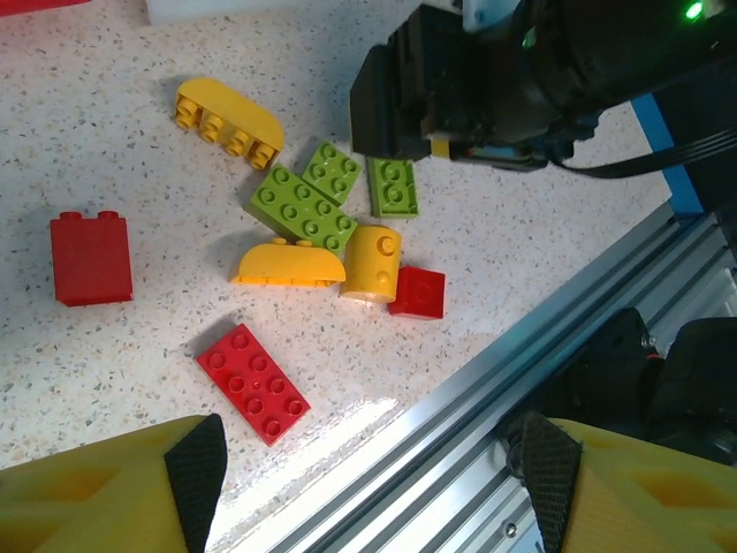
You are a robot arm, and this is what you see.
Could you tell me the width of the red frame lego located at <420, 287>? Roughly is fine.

0.03 metres

